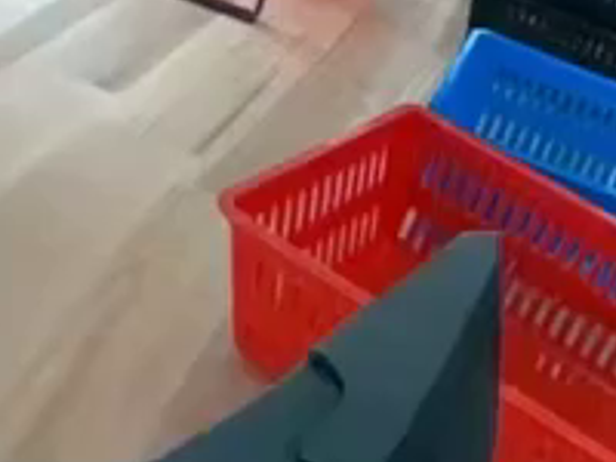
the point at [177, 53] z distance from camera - 505 mm
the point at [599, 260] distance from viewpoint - 354 mm
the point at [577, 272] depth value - 359 mm
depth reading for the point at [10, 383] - 320 mm
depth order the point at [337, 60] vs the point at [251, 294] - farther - the point at [337, 60]
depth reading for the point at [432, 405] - 71 mm
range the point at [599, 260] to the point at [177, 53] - 244 mm
